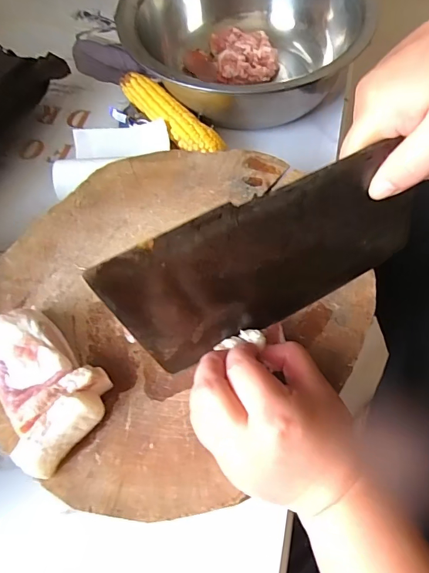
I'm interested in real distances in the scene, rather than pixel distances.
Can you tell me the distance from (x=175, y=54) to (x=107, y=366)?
414mm

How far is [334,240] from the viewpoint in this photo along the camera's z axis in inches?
9.76

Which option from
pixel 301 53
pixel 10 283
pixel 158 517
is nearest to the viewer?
pixel 158 517

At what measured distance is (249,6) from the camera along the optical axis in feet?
1.974

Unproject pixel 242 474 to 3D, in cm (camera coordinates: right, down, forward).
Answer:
(1.7, 10.4, 23.1)

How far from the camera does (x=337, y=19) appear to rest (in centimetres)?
52.5

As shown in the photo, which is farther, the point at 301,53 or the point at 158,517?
the point at 301,53

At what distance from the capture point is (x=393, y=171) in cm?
20.8

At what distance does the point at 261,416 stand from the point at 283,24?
629 mm

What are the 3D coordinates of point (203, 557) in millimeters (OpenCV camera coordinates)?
(-6, 236, 368)

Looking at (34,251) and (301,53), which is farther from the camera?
(301,53)

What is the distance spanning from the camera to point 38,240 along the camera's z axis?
384 mm

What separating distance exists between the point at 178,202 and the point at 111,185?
0.219 ft

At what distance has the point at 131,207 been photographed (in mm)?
384

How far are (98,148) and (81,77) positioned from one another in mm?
162

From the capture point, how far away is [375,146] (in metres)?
0.207

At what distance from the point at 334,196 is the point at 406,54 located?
7.8 centimetres

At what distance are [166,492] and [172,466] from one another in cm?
1.5

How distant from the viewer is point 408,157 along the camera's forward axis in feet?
0.653

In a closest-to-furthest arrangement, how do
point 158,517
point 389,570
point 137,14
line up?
point 389,570 < point 158,517 < point 137,14

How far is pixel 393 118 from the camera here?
0.193m

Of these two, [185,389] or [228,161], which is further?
[228,161]

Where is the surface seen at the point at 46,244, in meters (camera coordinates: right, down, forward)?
(-0.141, -0.037, 0.381)
